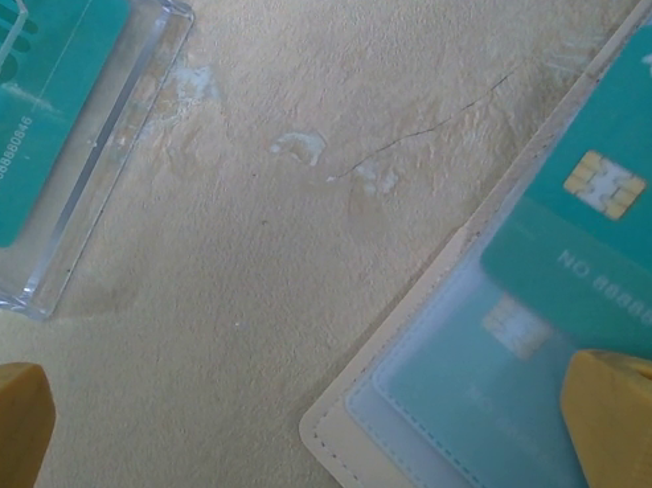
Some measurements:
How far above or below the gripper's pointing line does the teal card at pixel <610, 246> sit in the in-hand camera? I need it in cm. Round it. up by 2
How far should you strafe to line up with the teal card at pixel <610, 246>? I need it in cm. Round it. right by 6
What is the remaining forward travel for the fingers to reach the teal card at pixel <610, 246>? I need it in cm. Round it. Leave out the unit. 1
